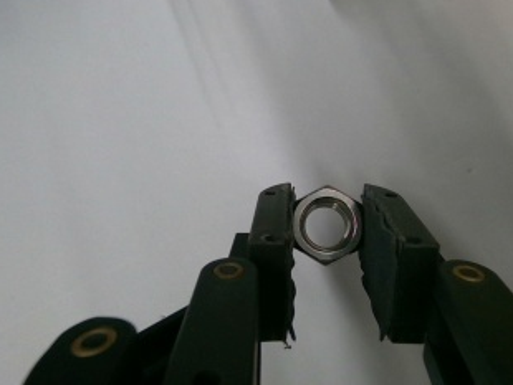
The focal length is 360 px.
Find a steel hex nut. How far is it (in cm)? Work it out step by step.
Pixel: (326, 199)
Opposite edges: (296, 206), (358, 243)
Size in the image = √((358 − 296)² + (243 − 206)²) = 72 px
True size ≈ 1.9 cm
Depth = focal length × true size ÷ size in the image = 360 × 1.9 ÷ 72 = 9.5 cm
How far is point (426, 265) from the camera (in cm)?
7.3
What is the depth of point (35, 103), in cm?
16.1
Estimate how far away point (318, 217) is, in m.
0.118
